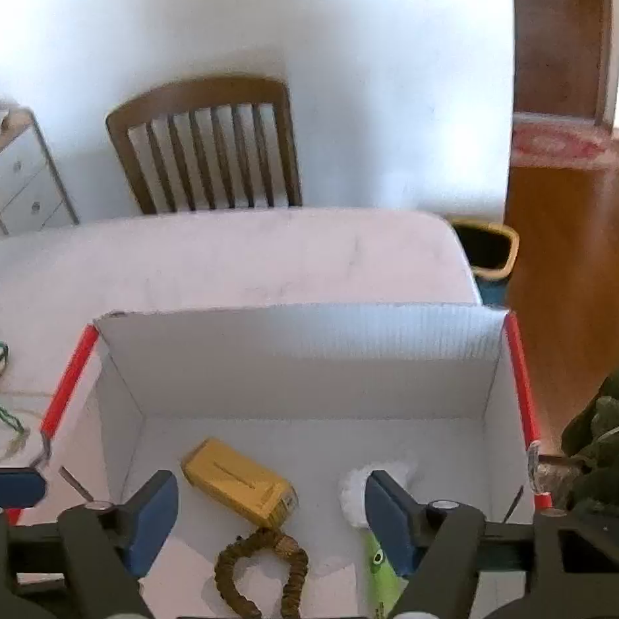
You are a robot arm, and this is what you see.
Q: Before I go further, how long is the yellow block at (216, 469)? Report lengths in millimeters. Roughly is fine. Answer in a sentence.
A: I'd say 78 mm.
Q: Say the depth of the yellow block at (216, 469). Report lengths in millimeters. Roughly is fine. Answer in a sentence.
A: It's about 321 mm away.
Q: Estimate depth: the white cardboard box at (318, 391). Report lengths in millimeters. Roughly is fine. Tell me briefly.
A: Roughly 350 mm.
Q: Check whether the yellow block at (216, 469) measures more than 15 mm from side to side. Yes or no?
A: Yes.
